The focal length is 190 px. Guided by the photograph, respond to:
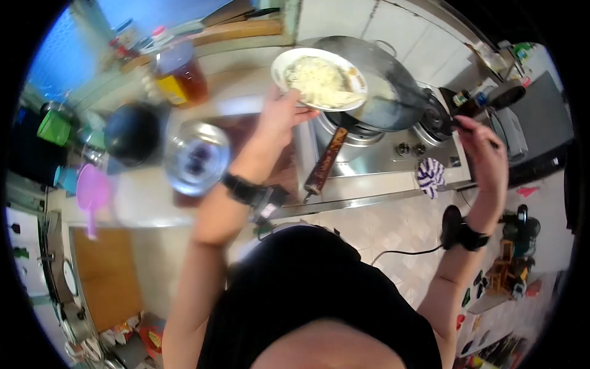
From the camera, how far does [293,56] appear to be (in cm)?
34.9

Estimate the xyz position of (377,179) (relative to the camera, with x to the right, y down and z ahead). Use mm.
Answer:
(276, -23, 575)

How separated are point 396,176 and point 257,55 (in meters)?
0.73

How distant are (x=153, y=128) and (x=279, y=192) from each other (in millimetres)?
534

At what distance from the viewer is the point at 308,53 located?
356mm

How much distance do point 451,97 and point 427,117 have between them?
661 millimetres

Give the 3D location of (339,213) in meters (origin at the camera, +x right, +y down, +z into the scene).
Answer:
(0.352, 0.204, 1.395)

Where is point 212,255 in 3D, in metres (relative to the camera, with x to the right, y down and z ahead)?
(-0.118, 0.101, 0.244)

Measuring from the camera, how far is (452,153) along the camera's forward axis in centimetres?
65.0

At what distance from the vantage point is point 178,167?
0.50 m

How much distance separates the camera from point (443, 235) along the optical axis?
255mm

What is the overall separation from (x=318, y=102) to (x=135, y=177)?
0.57 metres

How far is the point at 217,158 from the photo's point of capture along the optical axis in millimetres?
520

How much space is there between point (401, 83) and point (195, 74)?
2.267 feet

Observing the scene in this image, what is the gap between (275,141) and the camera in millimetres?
269

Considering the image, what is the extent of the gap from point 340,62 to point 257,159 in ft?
1.01

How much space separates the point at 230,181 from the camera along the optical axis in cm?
26.9

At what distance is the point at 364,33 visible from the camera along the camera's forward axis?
1.559 feet
